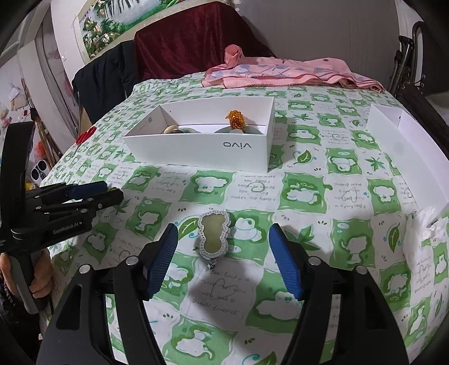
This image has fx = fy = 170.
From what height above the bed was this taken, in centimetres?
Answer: Around 12.5 centimetres.
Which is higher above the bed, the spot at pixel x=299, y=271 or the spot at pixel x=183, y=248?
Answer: The spot at pixel x=299, y=271.
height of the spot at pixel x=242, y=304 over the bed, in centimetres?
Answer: Around 0.0 centimetres.
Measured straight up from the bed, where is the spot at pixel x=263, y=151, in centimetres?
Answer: Around 2.5 centimetres.
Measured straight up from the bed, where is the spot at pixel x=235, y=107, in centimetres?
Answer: Around 2.6 centimetres.
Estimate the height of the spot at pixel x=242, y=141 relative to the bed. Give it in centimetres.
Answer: Around 3.5 centimetres.
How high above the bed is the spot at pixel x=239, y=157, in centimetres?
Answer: Around 1.7 centimetres.
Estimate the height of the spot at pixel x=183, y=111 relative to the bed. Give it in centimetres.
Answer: Around 2.5 centimetres.
